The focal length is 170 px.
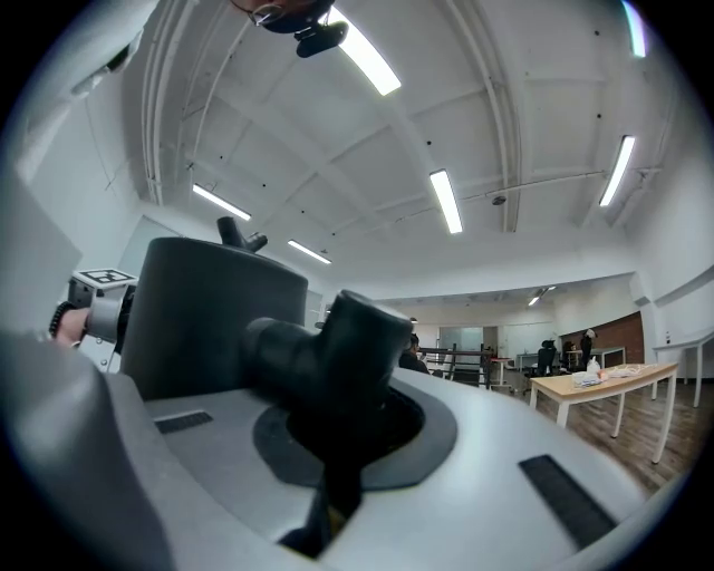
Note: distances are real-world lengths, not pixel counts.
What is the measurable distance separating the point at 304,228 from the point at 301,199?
39.79 inches

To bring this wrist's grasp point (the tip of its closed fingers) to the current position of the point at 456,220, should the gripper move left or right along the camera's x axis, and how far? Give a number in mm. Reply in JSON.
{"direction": "right", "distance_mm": 1455}

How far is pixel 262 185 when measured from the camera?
310.6 centimetres

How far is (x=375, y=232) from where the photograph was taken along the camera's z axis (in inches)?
167.52

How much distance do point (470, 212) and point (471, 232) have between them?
672mm

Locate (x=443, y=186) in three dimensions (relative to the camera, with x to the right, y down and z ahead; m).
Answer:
(1.020, -1.138, 1.749)

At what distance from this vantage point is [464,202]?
2.740 m

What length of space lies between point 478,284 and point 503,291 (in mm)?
535

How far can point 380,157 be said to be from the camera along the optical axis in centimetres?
238.8

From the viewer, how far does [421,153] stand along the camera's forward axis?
2136 millimetres

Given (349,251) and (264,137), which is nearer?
(264,137)

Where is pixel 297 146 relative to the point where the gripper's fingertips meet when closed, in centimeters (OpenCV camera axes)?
(-102.9, -232.6, 219.6)

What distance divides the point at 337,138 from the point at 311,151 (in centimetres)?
51.6

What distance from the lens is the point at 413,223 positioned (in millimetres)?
3662

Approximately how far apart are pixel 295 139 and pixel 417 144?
6.390ft

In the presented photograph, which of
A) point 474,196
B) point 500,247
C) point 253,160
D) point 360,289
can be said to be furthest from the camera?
point 360,289

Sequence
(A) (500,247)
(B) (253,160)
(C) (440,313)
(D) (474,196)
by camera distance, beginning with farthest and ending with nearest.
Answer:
1. (C) (440,313)
2. (A) (500,247)
3. (B) (253,160)
4. (D) (474,196)

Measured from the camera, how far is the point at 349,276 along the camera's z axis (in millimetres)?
5443

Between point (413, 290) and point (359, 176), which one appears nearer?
point (359, 176)

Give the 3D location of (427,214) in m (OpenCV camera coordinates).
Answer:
(1.479, -1.426, 3.321)

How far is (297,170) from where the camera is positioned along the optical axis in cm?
278.8

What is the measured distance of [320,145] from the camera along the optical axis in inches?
90.42

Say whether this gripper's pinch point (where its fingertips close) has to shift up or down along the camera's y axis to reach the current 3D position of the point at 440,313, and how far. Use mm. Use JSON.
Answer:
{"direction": "down", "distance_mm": 1225}

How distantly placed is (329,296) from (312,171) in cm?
394.3

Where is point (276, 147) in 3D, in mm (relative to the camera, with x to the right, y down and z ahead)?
(-1448, -2343, 2320)

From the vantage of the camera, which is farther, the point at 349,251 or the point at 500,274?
the point at 349,251

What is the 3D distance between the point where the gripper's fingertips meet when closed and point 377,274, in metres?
4.711
